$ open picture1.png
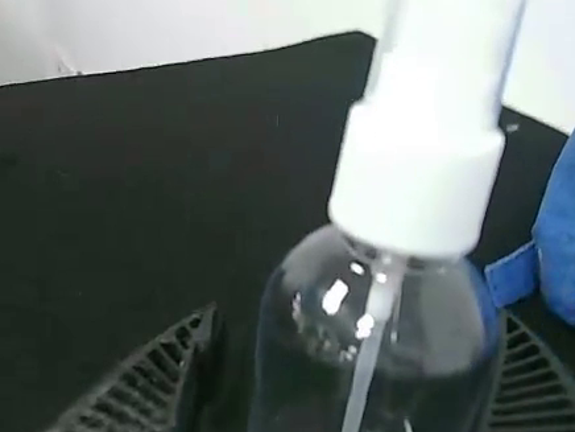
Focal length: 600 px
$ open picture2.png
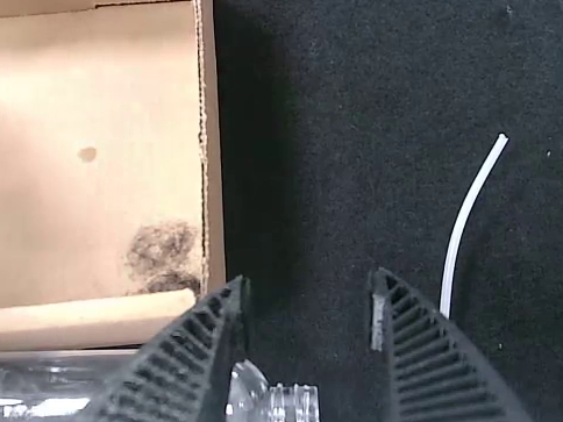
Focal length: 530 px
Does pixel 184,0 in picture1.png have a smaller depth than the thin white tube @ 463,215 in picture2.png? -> no
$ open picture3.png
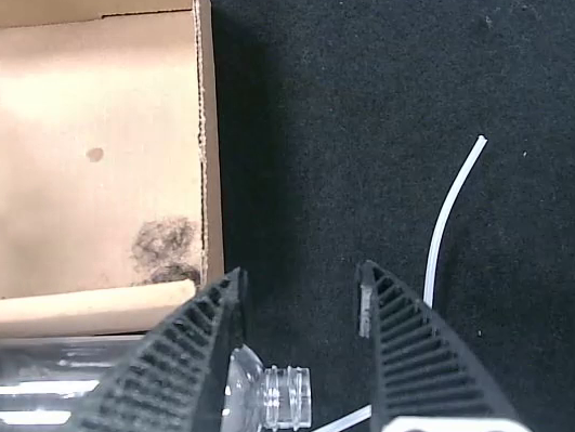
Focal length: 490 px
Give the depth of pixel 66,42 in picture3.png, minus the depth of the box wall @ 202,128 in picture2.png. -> 6.8 centimetres
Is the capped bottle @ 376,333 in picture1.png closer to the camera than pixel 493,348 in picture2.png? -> yes
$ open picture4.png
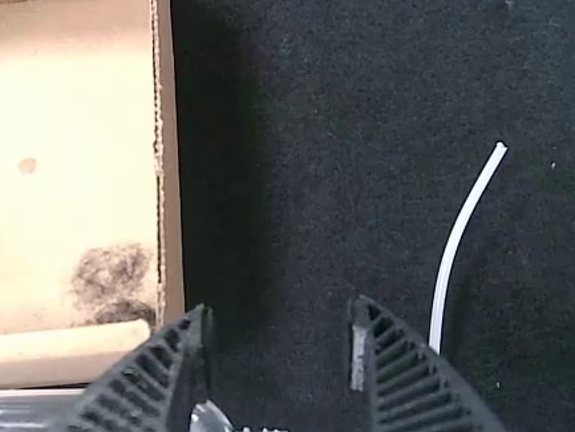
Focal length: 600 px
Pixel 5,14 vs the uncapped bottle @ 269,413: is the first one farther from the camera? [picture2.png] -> yes
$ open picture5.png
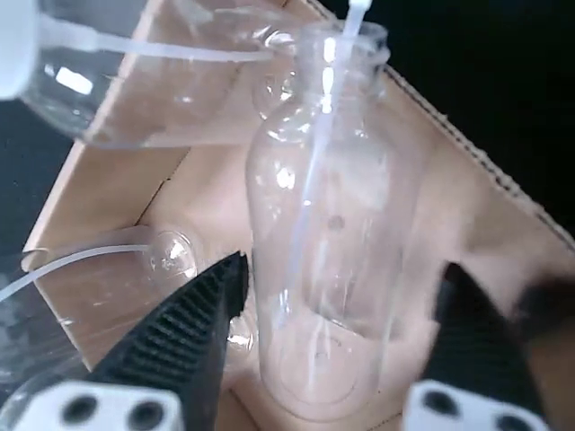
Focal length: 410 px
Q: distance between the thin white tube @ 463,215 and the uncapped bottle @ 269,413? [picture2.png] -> 10.1 centimetres
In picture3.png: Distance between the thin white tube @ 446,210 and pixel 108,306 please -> 13.0 centimetres
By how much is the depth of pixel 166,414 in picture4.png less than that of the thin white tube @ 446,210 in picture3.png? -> 9.6 centimetres
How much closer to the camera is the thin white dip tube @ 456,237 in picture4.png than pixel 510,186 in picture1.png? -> 11.5 centimetres
